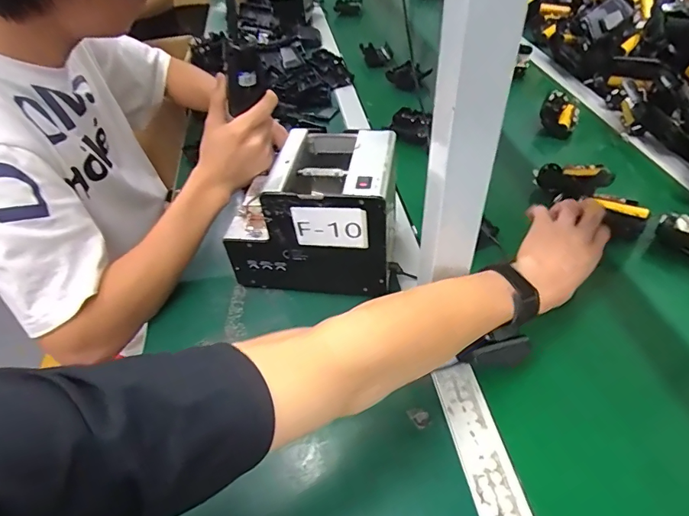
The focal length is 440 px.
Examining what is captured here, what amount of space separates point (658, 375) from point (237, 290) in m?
0.46

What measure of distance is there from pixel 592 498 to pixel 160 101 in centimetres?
84.8

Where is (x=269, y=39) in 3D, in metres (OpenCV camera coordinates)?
(-0.166, -0.482, 0.973)

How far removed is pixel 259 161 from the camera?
54.9 cm

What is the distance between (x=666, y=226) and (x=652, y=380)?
203 millimetres

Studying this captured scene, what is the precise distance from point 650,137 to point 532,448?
0.56m

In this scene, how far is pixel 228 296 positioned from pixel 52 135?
263mm

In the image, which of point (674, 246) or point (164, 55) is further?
point (164, 55)

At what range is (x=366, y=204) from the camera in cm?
42.1

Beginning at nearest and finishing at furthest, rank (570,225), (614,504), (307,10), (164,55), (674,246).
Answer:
(614,504) < (570,225) < (674,246) < (164,55) < (307,10)

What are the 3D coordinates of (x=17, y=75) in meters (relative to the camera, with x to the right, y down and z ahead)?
(-0.350, -0.195, 0.472)

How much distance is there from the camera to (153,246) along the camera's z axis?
0.50m

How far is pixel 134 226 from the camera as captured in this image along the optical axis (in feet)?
2.07

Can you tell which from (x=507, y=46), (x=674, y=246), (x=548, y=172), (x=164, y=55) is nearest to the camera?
(x=507, y=46)

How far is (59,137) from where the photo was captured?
1.650ft

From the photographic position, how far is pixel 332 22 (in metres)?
1.26

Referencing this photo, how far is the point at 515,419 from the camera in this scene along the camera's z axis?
1.471 feet

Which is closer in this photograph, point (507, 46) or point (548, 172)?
point (507, 46)

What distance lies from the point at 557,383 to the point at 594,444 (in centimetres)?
6.4

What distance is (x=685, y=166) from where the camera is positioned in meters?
0.65

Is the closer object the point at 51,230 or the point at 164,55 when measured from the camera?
the point at 51,230

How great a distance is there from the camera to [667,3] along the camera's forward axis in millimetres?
795

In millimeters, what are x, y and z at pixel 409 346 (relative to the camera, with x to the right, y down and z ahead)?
(44, 60, 298)
